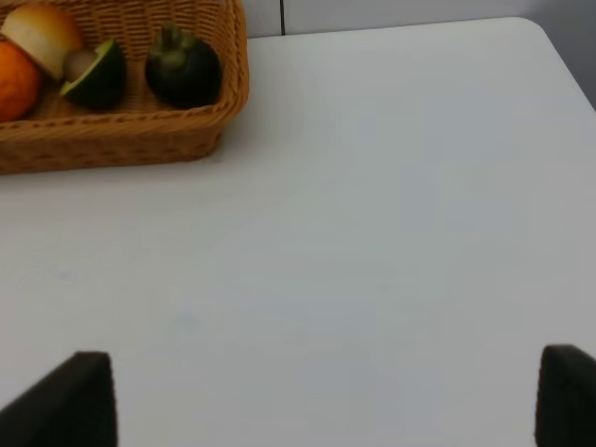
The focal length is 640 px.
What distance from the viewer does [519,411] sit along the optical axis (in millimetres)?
388

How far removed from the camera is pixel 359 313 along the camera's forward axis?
43.8 centimetres

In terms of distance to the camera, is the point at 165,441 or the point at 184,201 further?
the point at 184,201

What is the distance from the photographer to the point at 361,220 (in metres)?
0.495

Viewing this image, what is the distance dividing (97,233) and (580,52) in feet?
1.840

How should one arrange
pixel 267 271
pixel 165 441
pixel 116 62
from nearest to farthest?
pixel 165 441
pixel 267 271
pixel 116 62

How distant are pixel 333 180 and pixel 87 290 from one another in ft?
0.680

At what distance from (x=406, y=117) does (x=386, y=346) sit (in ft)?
0.783

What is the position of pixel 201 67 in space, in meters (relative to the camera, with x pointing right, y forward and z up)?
(-0.080, 0.536, 0.130)

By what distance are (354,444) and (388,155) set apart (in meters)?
0.253

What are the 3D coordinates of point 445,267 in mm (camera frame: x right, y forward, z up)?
(106, 461, -32)

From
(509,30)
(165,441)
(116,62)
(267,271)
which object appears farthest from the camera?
(509,30)

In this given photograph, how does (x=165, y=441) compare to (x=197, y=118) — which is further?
(x=197, y=118)

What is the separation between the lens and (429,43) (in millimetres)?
654

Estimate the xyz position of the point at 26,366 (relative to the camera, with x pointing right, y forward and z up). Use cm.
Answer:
(-17.6, 42.3, -9.3)

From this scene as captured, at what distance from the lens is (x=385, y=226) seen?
490 millimetres

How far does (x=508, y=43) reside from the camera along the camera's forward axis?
64.7 cm

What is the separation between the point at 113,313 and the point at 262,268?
0.107 meters

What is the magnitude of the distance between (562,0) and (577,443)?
66.9cm

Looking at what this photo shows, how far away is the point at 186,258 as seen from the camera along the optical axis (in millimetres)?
477

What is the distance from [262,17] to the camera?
2.165 ft

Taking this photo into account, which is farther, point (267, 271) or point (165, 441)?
point (267, 271)

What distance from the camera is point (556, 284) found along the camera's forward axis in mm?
448
